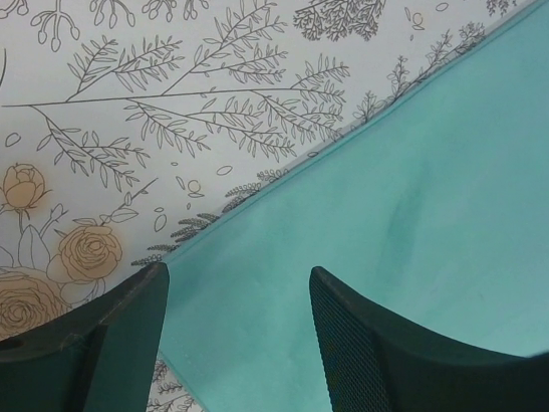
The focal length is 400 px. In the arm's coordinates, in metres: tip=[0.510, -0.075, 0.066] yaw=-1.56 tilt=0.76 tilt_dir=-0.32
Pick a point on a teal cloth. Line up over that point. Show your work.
Teal cloth: at (435, 210)
Where the gripper would land: (206, 247)
Error right in the picture ≈ 0.137 m
Error up in the picture ≈ 0.015 m
Picture right, in the arm's axes = (cos(yaw), sin(yaw)) = (cos(-1.56), sin(-1.56)) = (0.011, -1.000)
Picture up, in the arm's axes = (-sin(yaw), cos(yaw)) = (1.000, 0.011)
Move = error right × picture right + error up × picture up = 0.137 × (0.011, -1.000) + 0.015 × (1.000, 0.011) = (0.017, -0.137) m
Target = tip + move = (0.510, -0.075) + (0.017, -0.137) = (0.527, -0.212) m
Distance to move = √(0.017² + (-0.137)²) = 0.138 m
Lined up to begin with (within 0.02 m)? 0.138 ≥ 0.02, so no
